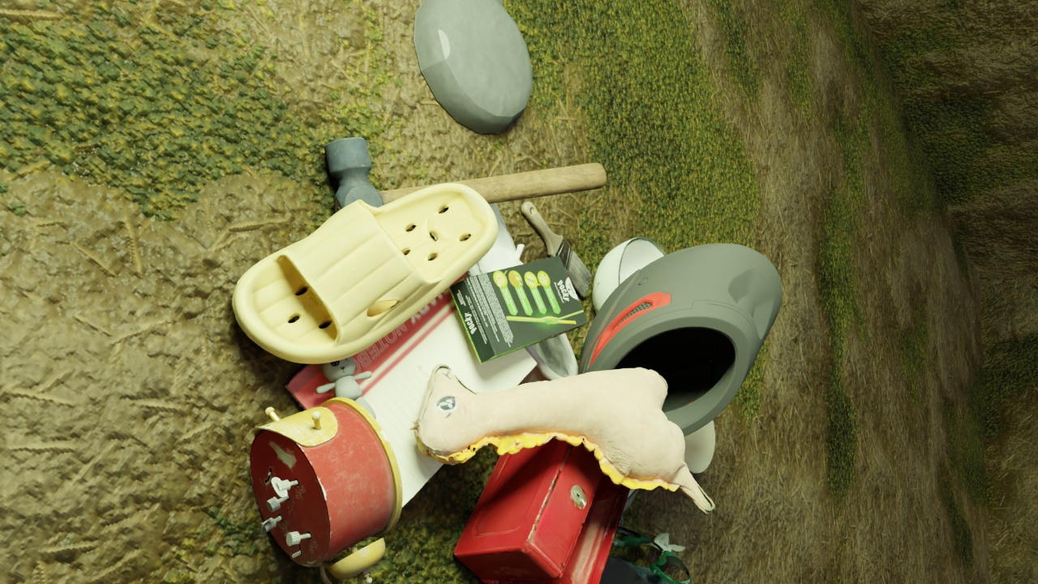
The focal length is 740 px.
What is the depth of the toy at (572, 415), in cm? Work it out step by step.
Edge pixels: (414, 436), (706, 493)
Real size across the view ≈ 27.4 cm
Apparent size = √((706 − 414)² + (493 − 436)²) = 298 px
Distance from the camera = focal length × real size / apparent size = 740 × 27.4 / 298 = 68.0 cm
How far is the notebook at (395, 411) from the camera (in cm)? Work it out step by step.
Edge pixels: (536, 363), (402, 500)
Real size across the view ≈ 18.0 cm
Apparent size = √((536 − 402)² + (500 − 363)²) = 192 px
Distance from the camera = focal length × real size / apparent size = 740 × 18.0 / 192 = 69.4 cm
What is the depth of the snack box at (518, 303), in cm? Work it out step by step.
Edge pixels: (462, 323), (572, 286)
Real size across the view ≈ 11.9 cm
Apparent size = √((572 − 462)² + (323 − 286)²) = 116 px
Distance from the camera = focal length × real size / apparent size = 740 × 11.9 / 116 = 75.9 cm
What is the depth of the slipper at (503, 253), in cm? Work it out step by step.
Edge pixels: (493, 204), (574, 375)
Real size across the view ≈ 21.3 cm
Apparent size = √((574 − 493)² + (375 − 204)²) = 189 px
Distance from the camera = focal length × real size / apparent size = 740 × 21.3 / 189 = 83.4 cm
